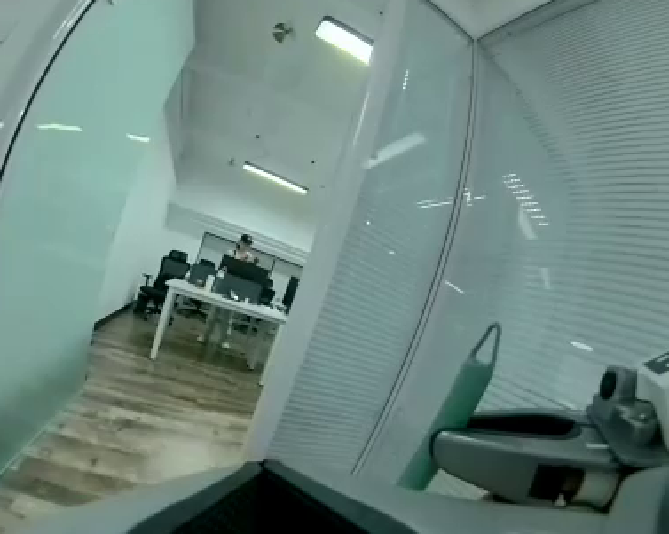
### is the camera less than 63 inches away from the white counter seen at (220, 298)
nope

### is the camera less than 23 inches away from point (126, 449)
nope

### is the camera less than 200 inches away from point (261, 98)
yep

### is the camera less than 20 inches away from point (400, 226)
nope

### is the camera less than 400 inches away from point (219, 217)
yep

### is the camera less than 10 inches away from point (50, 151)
nope

